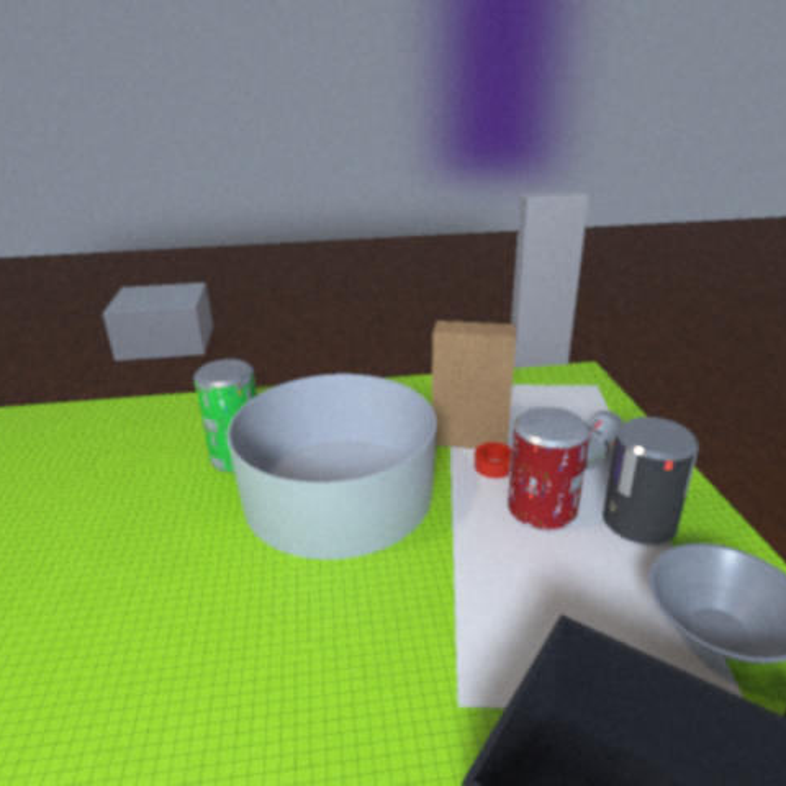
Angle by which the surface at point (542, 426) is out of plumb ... 90 degrees
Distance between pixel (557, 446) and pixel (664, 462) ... 9.6 centimeters
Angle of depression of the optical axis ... 29 degrees
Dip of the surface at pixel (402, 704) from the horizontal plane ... 0 degrees
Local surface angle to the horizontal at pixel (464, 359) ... 90 degrees
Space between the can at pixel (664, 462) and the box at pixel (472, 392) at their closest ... 14.3 centimeters
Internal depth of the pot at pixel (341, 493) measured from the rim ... 9.2 centimeters
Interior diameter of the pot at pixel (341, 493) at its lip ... 21.5 centimeters
